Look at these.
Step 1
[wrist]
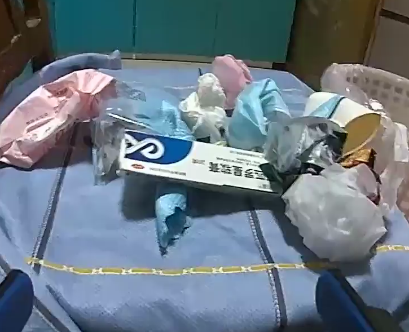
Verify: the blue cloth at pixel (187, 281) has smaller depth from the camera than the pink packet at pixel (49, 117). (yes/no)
yes
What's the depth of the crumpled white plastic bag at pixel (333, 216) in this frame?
Somewhere near 9 inches.
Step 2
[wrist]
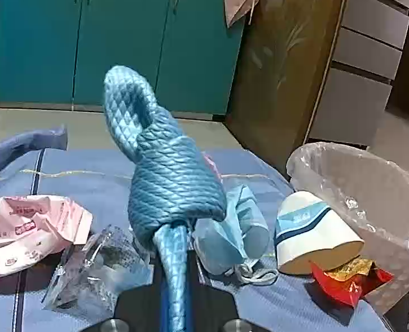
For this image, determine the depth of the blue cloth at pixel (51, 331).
It's about 9 inches away.
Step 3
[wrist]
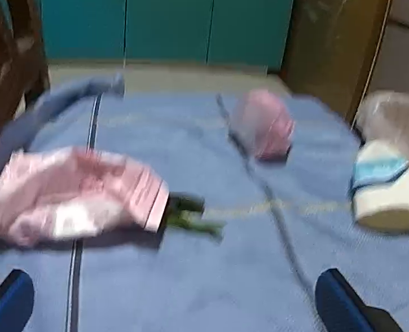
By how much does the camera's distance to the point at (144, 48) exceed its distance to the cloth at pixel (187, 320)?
58 inches, approximately.
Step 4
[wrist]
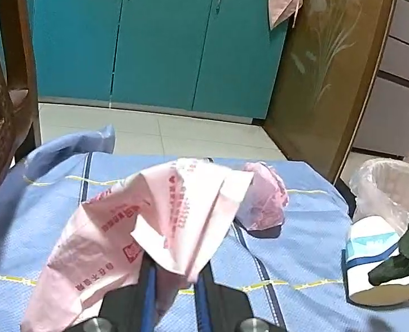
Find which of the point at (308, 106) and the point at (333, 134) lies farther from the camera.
Farther: the point at (308, 106)
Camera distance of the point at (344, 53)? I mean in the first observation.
Its depth is about 50 inches.
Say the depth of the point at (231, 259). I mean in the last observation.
Roughly 12 inches.
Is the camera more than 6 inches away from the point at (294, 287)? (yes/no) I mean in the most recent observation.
yes
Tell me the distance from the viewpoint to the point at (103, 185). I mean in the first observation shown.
The point at (103, 185) sits about 12 inches away.
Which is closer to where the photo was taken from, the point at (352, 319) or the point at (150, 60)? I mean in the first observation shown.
The nearer one is the point at (352, 319).
